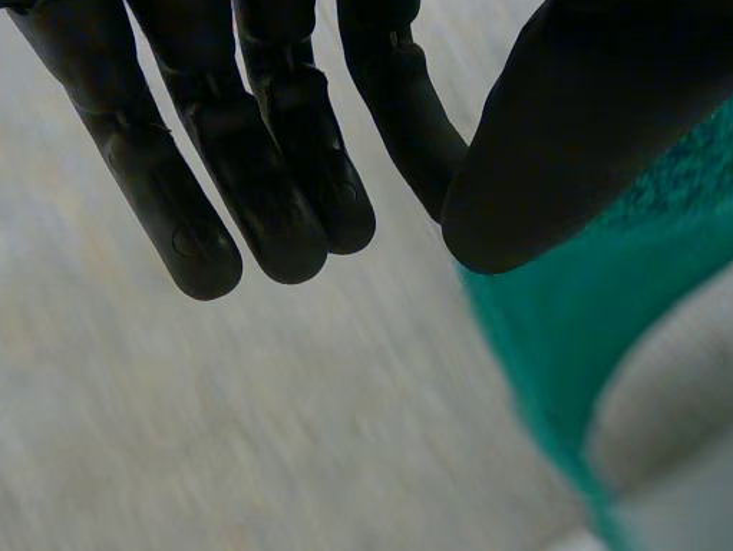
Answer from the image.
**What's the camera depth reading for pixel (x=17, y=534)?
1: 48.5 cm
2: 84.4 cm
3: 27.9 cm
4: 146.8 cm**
1

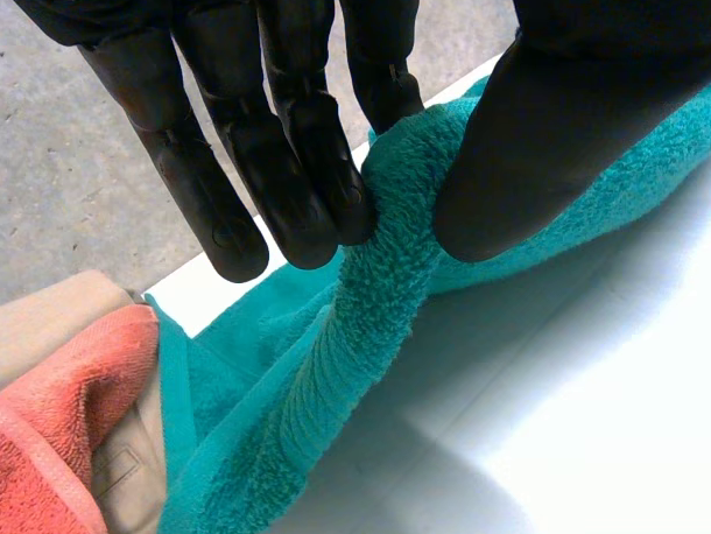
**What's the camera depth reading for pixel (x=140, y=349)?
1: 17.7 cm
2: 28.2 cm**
2

